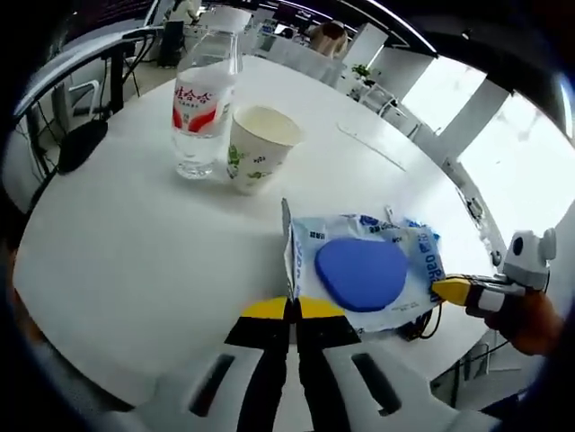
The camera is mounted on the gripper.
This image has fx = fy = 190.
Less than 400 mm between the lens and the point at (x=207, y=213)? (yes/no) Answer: Yes.
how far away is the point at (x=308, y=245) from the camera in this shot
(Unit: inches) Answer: 7.1 in.
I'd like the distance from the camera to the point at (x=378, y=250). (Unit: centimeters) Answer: 18.9 cm.
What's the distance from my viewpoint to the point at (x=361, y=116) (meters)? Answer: 0.684 m.
